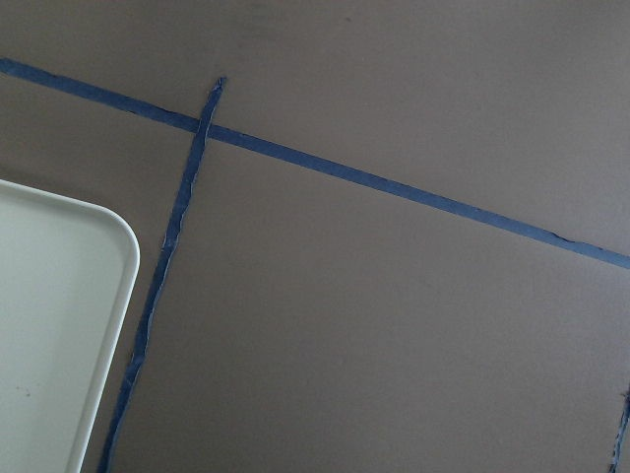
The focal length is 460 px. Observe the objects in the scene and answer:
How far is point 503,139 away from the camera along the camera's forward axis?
0.367 metres

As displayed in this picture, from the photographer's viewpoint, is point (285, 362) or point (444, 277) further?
point (444, 277)

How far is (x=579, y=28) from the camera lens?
38.2cm

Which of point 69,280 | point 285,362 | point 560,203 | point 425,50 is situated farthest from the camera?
point 560,203

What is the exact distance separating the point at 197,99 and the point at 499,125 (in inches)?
9.23

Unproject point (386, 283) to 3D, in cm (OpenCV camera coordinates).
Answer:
(5.4, 3.4, 34.7)

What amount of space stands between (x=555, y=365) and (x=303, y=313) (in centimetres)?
21.7

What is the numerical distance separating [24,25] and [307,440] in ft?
1.125

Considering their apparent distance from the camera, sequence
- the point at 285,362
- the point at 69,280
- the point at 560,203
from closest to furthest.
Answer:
the point at 69,280, the point at 285,362, the point at 560,203

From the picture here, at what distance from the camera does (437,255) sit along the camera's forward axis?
356 mm

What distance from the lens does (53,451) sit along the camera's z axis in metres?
0.297

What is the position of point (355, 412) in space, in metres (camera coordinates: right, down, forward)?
(0.030, 0.129, 0.342)

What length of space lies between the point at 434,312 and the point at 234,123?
0.206 meters

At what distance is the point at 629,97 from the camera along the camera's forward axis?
0.392m

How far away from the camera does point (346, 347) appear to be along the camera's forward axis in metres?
0.341

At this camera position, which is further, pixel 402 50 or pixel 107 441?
pixel 402 50

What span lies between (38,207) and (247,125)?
5.78 inches

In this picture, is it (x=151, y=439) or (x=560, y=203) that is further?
(x=560, y=203)

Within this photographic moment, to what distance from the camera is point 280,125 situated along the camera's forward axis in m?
0.330

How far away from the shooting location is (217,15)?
321mm

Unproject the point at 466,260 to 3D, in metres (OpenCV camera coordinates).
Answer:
(0.119, 0.017, 0.361)

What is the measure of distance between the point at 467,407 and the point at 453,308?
0.259 ft

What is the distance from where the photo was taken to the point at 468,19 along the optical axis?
0.361 meters
